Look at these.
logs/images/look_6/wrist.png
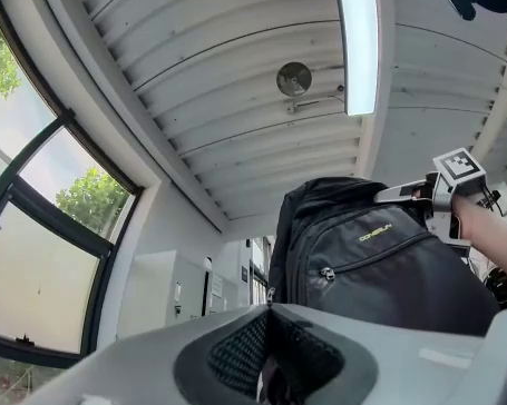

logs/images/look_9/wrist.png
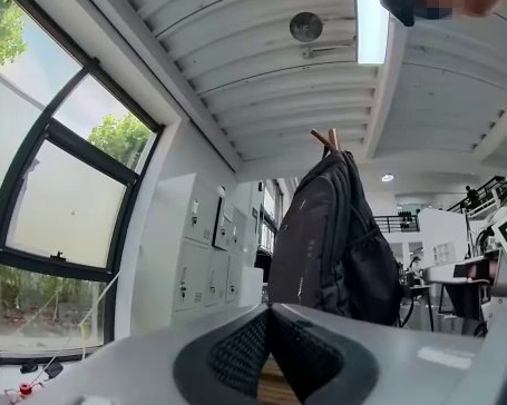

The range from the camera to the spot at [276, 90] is 1565 mm.
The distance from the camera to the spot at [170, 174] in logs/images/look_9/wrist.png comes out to 1482 mm.
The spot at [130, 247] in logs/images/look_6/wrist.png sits 1109 mm from the camera.
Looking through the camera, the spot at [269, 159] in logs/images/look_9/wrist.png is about 2583 mm away.
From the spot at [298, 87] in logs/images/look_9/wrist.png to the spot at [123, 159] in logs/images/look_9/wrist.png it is 1768 mm.
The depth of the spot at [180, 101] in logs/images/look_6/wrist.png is 1272 mm.
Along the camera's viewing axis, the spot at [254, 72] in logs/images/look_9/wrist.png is 1418 mm out.
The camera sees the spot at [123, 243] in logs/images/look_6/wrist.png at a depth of 1174 mm.
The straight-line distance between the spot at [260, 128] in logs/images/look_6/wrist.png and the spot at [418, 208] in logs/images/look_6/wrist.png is 1436 mm.
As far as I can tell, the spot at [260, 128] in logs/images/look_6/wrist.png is 1462 mm from the camera.
